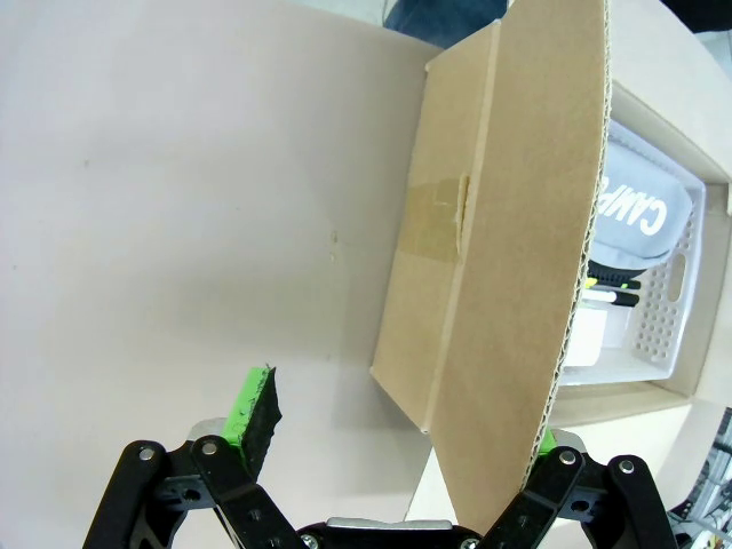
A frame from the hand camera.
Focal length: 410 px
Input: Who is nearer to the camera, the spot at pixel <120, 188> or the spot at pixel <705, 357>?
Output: The spot at pixel <120, 188>
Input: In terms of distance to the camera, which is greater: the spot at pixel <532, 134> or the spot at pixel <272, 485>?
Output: The spot at pixel <272, 485>
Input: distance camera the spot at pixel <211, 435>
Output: 9.6 centimetres
